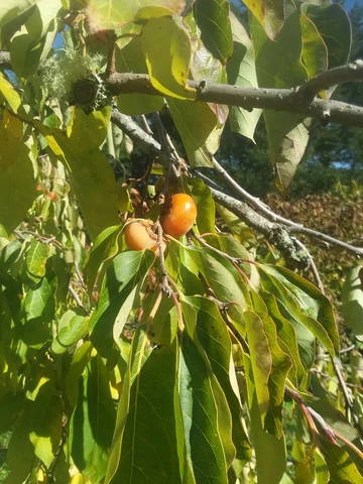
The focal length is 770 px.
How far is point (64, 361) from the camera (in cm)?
75.9
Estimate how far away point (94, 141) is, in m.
0.580
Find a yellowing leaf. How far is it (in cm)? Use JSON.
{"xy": [89, 167], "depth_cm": 58.8}
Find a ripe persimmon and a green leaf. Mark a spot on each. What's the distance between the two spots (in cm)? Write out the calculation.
Ripe persimmon: at (179, 215), depth: about 61.3 cm
Green leaf: at (281, 75), depth: about 55.9 cm
Gap in the image plane: about 12.4 cm
Depth gap = 61.3 - 55.9 = 5.4 cm
Total distance = sqrt(gap in the image plane^2 + depth gap^2) = sqrt(12.4^2 + 5.4^2) = 13.5 cm
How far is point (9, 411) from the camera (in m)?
0.734
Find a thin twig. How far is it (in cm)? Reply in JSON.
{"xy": [162, 261], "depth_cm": 55.4}
